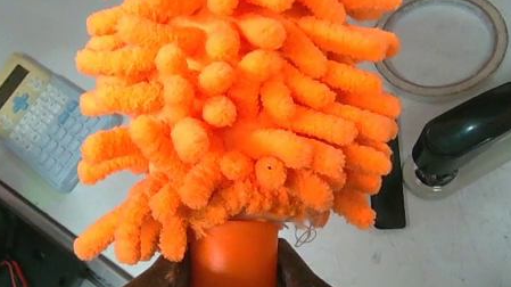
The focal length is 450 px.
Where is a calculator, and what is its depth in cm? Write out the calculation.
Location: (27, 105)
Edge pixels: (17, 154), (69, 82)
Size in pixels = sqrt((69 - 17)^2 + (154 - 82)^2) = 89 px
Real size ≈ 8.1 cm
Distance = focal length * real size / size in pixels = 450 * 8.1 / 89 = 41.0 cm
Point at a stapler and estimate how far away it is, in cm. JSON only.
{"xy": [510, 119], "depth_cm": 24.8}
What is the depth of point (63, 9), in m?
0.48
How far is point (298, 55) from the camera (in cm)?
11.8
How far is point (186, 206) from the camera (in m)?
0.12
